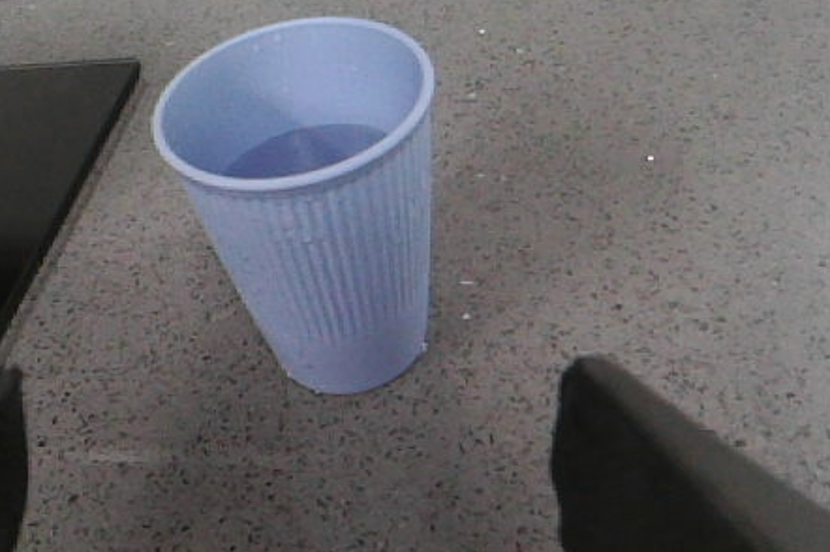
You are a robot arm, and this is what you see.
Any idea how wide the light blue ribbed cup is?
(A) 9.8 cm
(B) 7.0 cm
(B) 7.0 cm
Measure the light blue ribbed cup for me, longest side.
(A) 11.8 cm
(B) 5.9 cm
(A) 11.8 cm
